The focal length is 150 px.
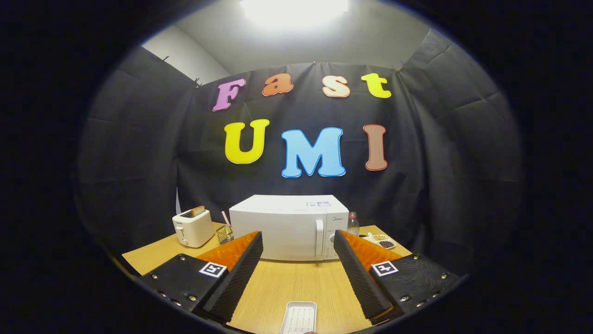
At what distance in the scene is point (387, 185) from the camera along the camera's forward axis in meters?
0.76

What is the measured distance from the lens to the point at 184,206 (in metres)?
0.90

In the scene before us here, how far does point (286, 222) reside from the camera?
443 mm

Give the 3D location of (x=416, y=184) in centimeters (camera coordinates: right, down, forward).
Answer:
(66.2, 7.8, 68.5)

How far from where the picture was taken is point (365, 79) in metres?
0.79

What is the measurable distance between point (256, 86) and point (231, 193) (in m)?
0.88

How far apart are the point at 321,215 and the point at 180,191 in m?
1.09

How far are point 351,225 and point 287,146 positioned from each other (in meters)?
0.58

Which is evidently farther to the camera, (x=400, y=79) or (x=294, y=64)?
(x=294, y=64)

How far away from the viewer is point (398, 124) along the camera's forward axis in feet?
2.43

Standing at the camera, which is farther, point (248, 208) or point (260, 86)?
point (260, 86)

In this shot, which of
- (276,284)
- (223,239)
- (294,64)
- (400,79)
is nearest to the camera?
(276,284)

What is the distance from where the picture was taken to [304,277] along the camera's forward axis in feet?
1.19

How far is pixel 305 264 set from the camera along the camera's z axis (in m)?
0.44

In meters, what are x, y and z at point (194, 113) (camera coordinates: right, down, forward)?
(-0.872, -0.556, 0.927)

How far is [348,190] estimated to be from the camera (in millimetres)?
789

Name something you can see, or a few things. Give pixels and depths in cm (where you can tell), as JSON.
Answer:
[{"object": "wooden table", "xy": [296, 283], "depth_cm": 33.5}, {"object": "clear bottle", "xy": [353, 223]}, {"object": "white toaster", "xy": [193, 227], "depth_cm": 48.0}, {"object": "small wire basket", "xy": [224, 234]}, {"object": "small white dish", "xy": [382, 241], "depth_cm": 52.8}, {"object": "microwave", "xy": [289, 227], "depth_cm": 44.3}]

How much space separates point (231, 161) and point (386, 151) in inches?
36.48
